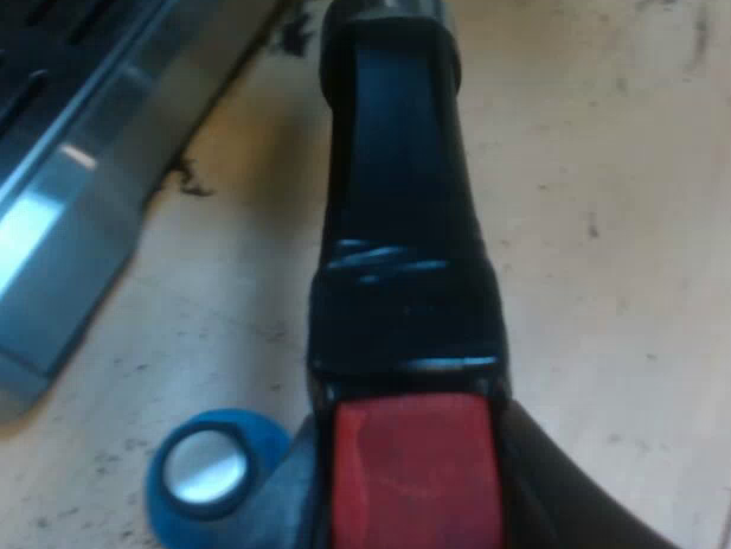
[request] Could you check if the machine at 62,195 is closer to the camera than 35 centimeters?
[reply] yes
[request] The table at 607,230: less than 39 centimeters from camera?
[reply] yes
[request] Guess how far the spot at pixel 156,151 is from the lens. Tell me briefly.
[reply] Depth: 24.9 centimeters.
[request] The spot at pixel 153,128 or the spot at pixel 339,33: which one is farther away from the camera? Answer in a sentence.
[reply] I think the spot at pixel 153,128.
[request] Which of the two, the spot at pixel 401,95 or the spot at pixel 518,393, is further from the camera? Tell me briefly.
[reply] Looks like the spot at pixel 518,393.
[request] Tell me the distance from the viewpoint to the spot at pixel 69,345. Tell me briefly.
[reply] Roughly 25.2 centimeters.
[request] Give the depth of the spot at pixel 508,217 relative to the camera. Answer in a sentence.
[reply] I'd estimate 28.9 centimeters.
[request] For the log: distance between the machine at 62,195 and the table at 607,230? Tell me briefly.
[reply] Close to 20.1 centimeters.
